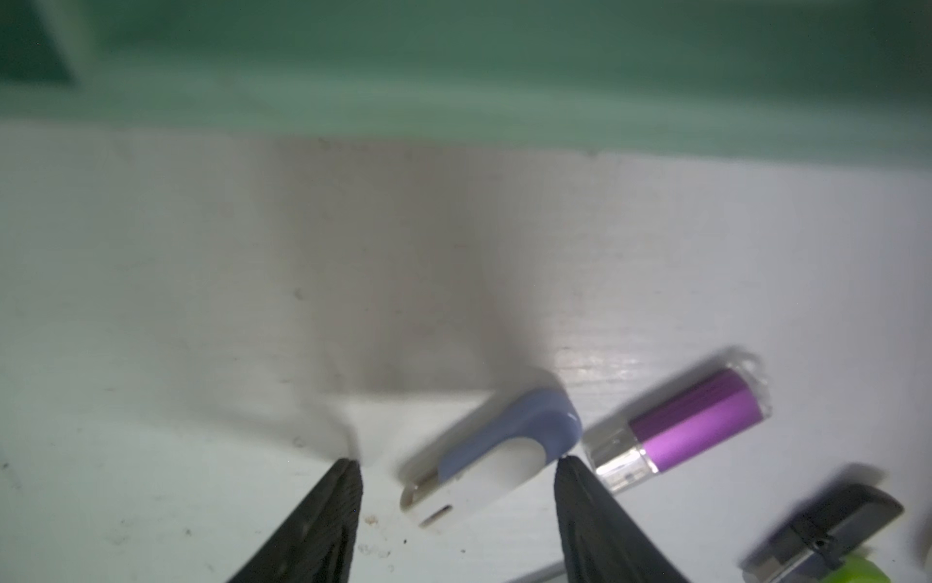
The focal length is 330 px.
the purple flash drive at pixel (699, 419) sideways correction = Right: 6.3 cm
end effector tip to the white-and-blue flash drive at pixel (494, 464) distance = 1.1 cm
